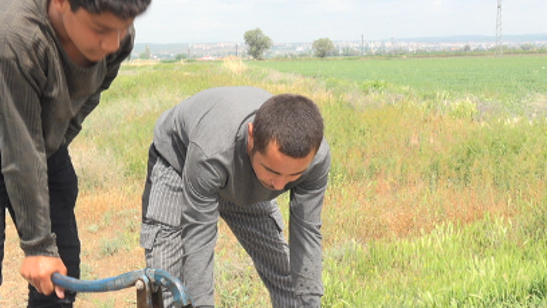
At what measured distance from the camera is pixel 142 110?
13.4 metres

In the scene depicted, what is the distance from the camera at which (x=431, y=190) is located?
644cm

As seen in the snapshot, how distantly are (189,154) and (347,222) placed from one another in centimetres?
347

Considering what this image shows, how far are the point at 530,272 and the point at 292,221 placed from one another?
2168mm

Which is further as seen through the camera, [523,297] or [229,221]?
[523,297]

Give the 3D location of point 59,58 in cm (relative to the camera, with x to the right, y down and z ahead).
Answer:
(-56, -25, 178)

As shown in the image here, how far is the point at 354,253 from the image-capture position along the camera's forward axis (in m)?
4.67

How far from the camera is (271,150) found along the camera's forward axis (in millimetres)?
1989

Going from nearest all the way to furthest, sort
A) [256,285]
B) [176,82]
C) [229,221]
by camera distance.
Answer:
[229,221]
[256,285]
[176,82]

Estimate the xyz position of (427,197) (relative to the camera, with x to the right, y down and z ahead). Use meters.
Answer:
(1.26, 0.36, 6.04)

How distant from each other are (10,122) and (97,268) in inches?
151

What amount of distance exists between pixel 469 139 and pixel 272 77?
19.2 m

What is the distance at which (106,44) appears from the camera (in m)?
1.70

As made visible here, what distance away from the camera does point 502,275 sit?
3949 mm

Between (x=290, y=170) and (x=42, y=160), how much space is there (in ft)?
2.28

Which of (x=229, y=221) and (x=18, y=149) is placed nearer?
(x=18, y=149)

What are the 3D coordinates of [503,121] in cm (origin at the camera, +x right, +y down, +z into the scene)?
(288, -42, 929)

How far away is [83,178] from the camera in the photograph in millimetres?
8058

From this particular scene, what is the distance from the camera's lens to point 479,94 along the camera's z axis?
70.8 feet

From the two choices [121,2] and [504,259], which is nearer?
[121,2]

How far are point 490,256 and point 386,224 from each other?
114cm

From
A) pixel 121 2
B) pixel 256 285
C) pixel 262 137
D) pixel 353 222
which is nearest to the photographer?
pixel 121 2

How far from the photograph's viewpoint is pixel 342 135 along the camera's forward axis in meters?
8.59
